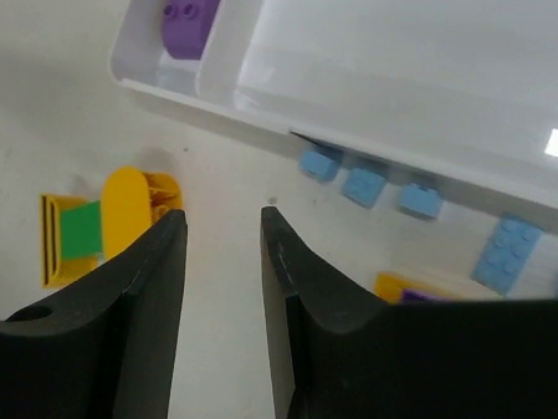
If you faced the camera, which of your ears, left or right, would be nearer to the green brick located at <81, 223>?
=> right
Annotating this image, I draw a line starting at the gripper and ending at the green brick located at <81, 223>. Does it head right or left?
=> left
